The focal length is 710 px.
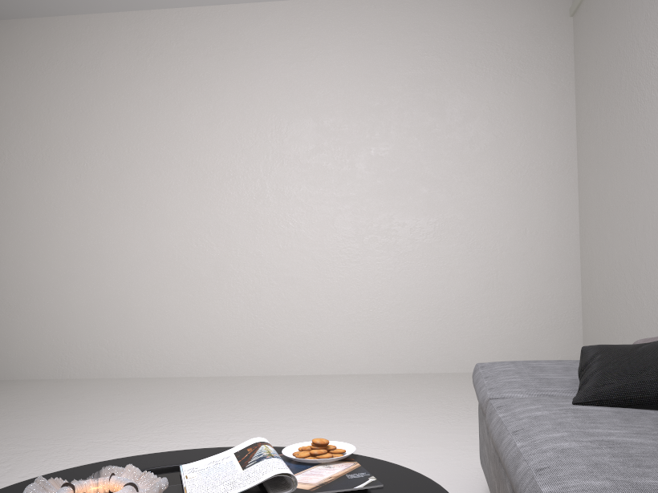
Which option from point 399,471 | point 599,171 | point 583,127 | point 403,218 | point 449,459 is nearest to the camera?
point 399,471

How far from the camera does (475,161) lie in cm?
594

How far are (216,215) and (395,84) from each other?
1.89 m

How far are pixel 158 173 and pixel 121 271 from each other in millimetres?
917

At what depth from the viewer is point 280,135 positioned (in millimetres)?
6136

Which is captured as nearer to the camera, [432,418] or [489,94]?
[432,418]

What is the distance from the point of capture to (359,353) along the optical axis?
6.00 meters

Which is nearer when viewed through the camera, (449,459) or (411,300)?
(449,459)

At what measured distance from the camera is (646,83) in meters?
4.12

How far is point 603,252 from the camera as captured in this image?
5.12m

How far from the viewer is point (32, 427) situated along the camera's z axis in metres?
4.23

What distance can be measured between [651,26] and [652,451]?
321 cm

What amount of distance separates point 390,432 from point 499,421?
184 cm

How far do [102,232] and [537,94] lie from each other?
3.91 m

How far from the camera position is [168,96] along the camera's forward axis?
626 centimetres

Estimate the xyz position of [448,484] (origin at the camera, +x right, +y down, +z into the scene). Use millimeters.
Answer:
(482, 962, 2834)

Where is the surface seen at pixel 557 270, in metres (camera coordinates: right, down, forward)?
(1.88, 0.20, 5.83)

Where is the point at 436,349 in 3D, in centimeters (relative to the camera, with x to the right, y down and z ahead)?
(90, 87, 592)

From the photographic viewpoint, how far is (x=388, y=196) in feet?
19.7

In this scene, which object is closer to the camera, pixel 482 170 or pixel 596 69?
pixel 596 69

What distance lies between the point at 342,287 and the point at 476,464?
303cm

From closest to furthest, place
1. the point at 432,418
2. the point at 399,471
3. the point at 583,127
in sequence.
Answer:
the point at 399,471 < the point at 432,418 < the point at 583,127

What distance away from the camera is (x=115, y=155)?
6.30 meters
